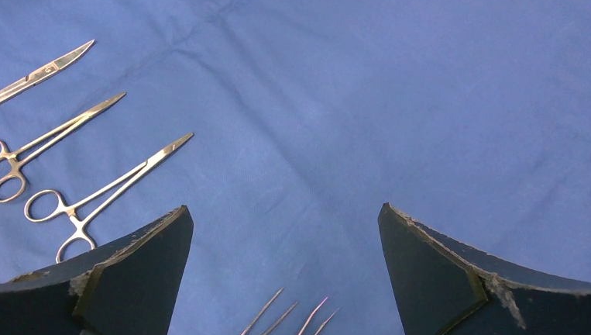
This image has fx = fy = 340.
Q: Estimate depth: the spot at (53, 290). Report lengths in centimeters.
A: 6.0 cm.
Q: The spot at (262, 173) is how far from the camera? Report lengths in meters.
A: 0.277 m.
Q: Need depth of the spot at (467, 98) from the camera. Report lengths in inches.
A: 12.2 in.
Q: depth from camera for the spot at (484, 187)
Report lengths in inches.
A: 11.3 in.
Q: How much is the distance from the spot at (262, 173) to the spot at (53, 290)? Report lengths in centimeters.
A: 21.8 cm.
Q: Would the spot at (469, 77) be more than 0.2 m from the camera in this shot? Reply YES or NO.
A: YES.
